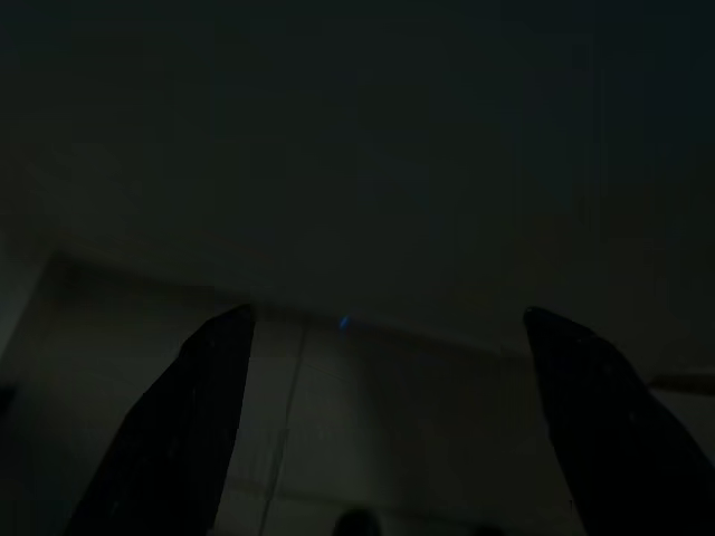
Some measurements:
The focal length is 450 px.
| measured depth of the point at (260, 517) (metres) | 0.612 |
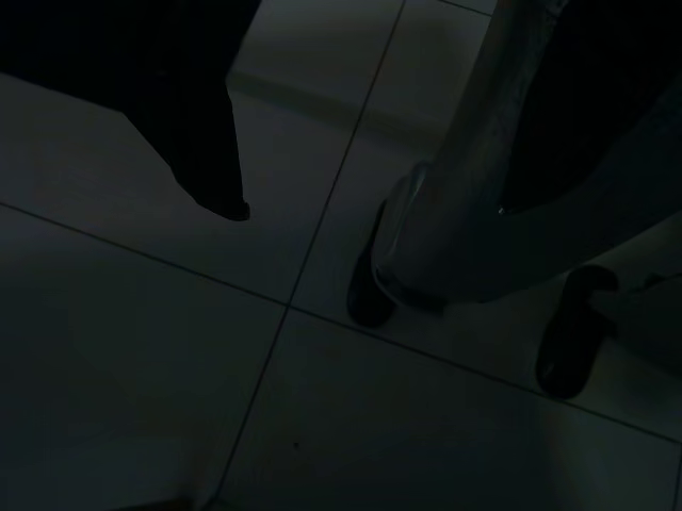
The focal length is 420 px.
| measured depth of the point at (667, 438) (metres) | 0.538 |
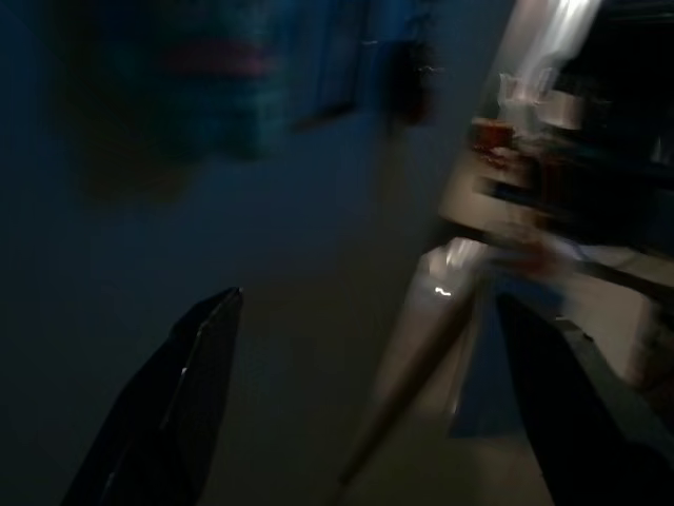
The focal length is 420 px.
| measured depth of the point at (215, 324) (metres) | 0.090 |
